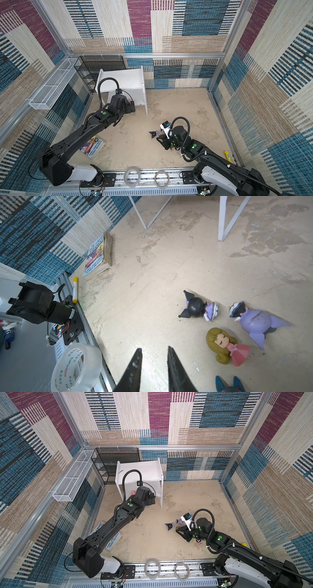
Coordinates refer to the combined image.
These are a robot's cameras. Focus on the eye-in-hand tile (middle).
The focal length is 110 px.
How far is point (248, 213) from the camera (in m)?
0.279
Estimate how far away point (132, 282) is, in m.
0.345
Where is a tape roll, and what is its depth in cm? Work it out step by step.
Location: (95, 359)
Edges: (54, 367), (101, 367)
Apparent span = 101 - 54 = 47 px
Actual span ~ 10.8 cm
Distance from the camera = focal length * actual span / apparent span = 110 * 10.8 / 47 = 25.3 cm
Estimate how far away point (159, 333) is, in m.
0.242
